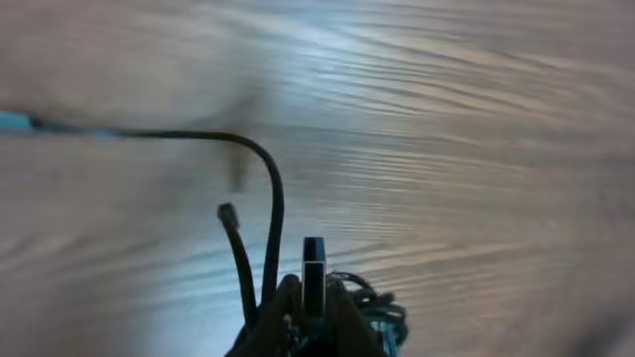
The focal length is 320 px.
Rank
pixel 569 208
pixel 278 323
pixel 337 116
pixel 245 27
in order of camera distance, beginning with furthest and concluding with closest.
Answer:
1. pixel 569 208
2. pixel 337 116
3. pixel 245 27
4. pixel 278 323

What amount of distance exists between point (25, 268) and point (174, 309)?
106 mm

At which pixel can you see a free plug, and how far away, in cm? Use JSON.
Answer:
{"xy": [227, 212], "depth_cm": 24.2}

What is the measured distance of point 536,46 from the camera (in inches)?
9.97

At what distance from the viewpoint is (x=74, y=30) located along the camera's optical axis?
0.649 ft

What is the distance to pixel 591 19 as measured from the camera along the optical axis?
0.256 metres

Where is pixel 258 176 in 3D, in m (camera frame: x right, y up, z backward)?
(-0.045, 0.002, -0.240)

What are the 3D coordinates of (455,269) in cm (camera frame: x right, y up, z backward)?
(12.5, -8.2, -29.3)

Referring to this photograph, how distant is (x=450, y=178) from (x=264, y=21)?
0.619 ft

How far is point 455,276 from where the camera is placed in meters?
0.295

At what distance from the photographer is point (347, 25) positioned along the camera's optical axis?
0.225 metres

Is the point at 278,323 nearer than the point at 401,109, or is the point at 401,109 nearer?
the point at 278,323

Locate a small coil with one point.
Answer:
(369, 299)

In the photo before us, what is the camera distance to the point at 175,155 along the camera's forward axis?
22.6 cm

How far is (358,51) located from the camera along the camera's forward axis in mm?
230

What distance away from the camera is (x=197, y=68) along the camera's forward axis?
215 millimetres

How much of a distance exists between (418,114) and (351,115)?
5.3 cm

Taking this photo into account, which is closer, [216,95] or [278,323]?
[278,323]

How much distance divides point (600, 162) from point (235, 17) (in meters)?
0.336
